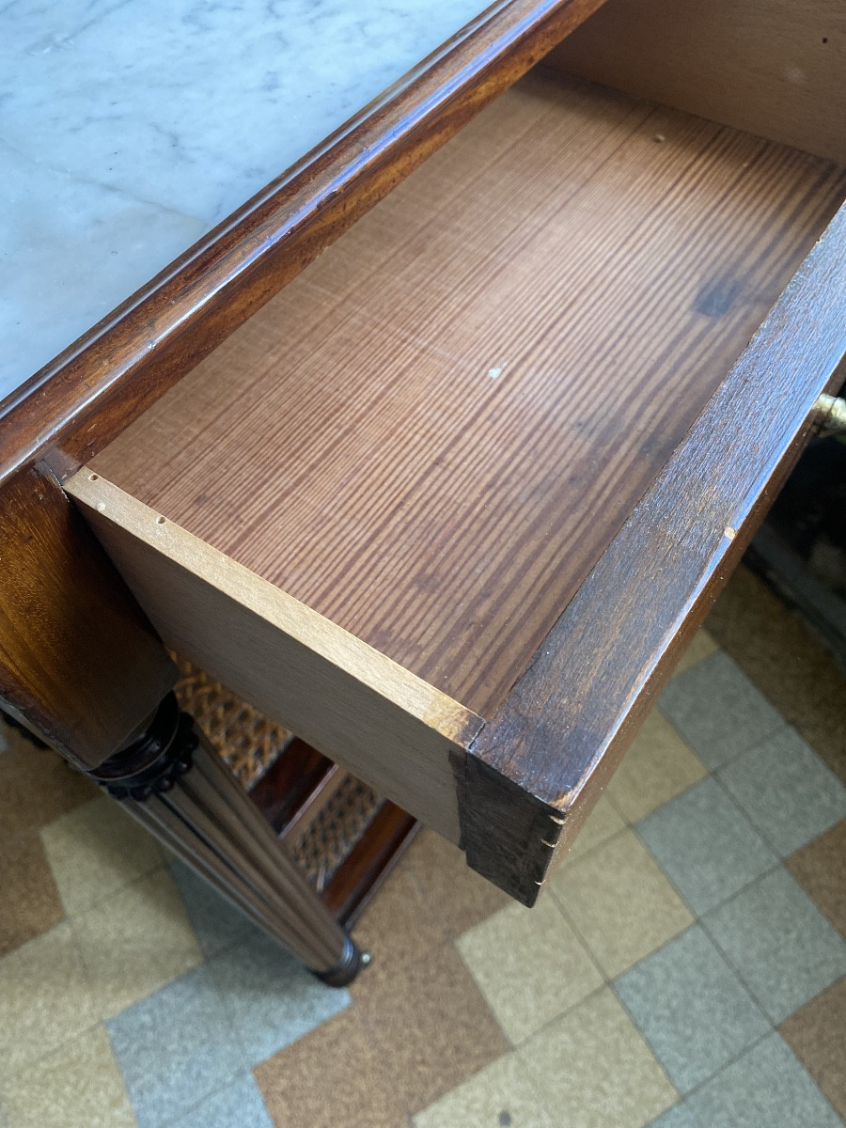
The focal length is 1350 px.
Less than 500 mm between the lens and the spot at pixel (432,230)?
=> No
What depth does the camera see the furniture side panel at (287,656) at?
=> Around 636 mm
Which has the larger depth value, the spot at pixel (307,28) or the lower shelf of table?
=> The lower shelf of table
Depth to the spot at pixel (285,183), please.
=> Around 679 mm
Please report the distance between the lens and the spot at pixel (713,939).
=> Around 1228 mm
